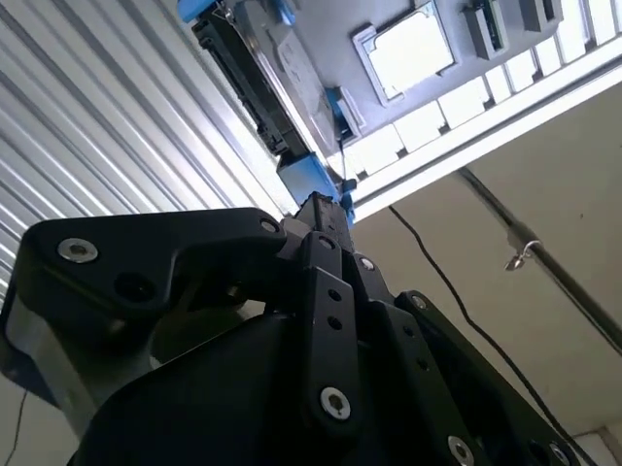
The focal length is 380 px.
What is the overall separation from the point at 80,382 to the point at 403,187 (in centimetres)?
32.3

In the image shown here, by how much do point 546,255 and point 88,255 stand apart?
514 millimetres

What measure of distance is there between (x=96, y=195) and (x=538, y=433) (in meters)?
0.38

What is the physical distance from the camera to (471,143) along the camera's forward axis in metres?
0.33

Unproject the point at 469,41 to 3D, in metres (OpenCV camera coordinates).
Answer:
(0.117, -0.144, 0.280)

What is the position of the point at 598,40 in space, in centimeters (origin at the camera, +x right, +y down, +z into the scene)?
(21.9, -15.0, 29.1)

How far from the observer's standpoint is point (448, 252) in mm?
1381

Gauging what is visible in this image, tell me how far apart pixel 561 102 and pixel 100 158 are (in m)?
0.40

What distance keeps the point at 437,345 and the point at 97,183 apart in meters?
0.35

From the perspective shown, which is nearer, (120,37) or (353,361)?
(353,361)

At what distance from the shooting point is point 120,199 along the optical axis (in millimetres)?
358

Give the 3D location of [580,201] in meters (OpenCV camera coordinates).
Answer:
(0.909, -0.118, 1.284)

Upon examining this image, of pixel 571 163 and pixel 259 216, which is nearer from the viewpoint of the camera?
pixel 259 216

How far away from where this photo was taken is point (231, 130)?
324mm

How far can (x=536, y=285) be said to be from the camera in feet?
4.49

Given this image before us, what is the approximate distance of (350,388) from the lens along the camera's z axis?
6.7cm

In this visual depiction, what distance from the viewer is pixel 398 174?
34.9cm

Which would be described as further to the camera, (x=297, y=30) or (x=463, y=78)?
(x=463, y=78)

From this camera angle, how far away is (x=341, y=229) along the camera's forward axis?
138mm

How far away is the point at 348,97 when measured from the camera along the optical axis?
30.2 cm

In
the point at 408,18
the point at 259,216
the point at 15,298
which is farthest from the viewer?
the point at 408,18

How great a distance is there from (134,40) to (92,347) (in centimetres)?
29.2

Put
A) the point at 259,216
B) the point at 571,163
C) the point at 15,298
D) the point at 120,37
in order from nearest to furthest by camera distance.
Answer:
the point at 15,298
the point at 259,216
the point at 120,37
the point at 571,163
